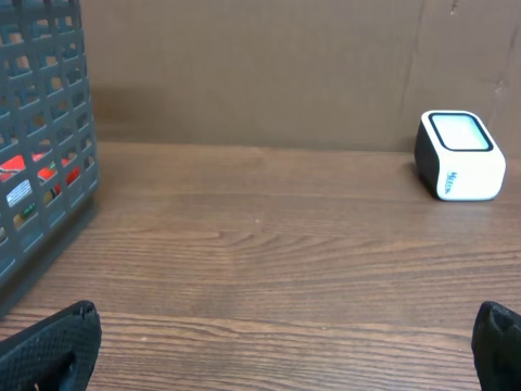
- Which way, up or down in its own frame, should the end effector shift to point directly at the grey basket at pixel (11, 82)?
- Up.
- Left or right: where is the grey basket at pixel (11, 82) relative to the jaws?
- Left.
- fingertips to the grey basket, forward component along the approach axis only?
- 197 millimeters.
